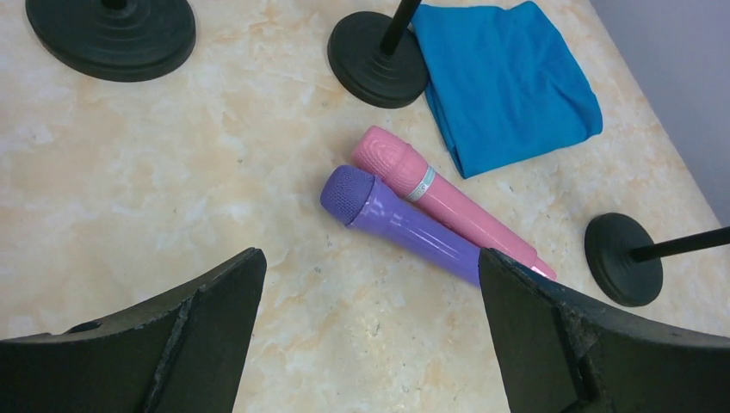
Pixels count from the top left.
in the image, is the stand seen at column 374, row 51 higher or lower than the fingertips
In the image, the stand seen at column 374, row 51 appears higher than the fingertips.
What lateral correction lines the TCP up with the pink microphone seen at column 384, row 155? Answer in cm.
1.1 cm to the right, approximately.
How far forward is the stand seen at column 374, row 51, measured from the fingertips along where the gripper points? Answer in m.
Estimated 0.280 m.
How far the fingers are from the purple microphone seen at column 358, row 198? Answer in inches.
About 5.5 in from the purple microphone seen at column 358, row 198.
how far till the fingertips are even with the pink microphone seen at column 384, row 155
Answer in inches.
Approx. 6.0 in.
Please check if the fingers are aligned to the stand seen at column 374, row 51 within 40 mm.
No
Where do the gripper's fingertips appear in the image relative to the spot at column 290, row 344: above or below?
The gripper's fingertips appear above the spot at column 290, row 344 in the image.
